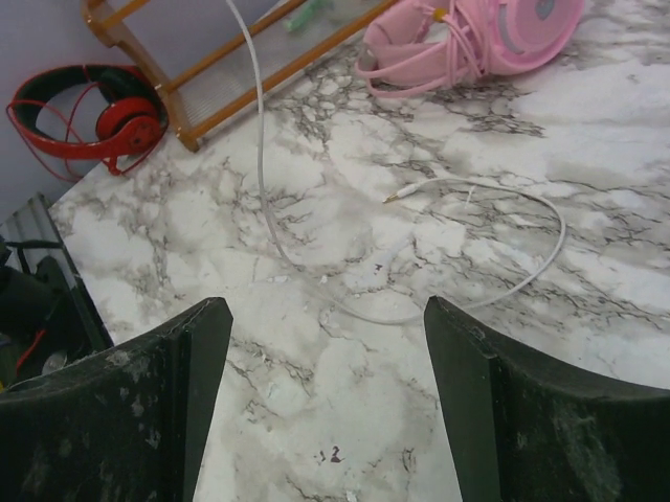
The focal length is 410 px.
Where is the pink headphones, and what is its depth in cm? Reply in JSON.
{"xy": [496, 37], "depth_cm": 33.2}
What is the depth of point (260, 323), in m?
0.34
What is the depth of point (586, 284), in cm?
25.3
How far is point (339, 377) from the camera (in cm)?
28.5
